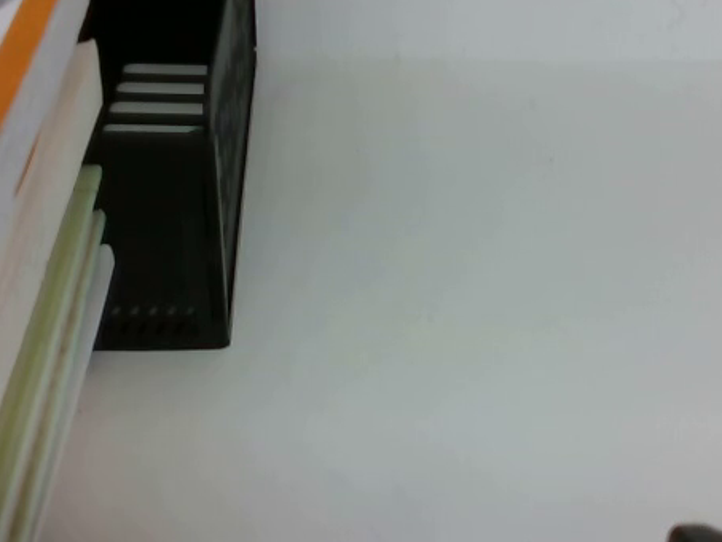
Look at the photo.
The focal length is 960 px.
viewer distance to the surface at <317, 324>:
38.3 cm
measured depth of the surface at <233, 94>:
40.1 cm
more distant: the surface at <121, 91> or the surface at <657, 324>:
the surface at <121, 91>
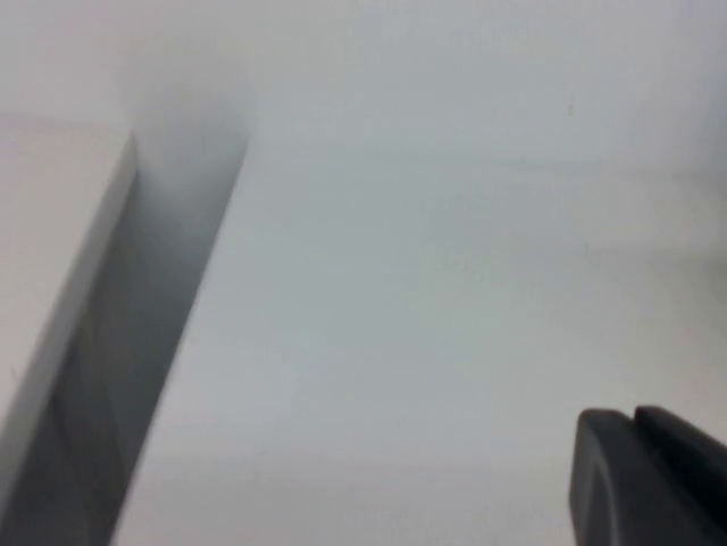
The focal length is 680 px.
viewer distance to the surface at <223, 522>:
30.2 cm
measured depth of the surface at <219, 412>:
35.3 cm
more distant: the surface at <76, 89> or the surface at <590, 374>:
the surface at <76, 89>
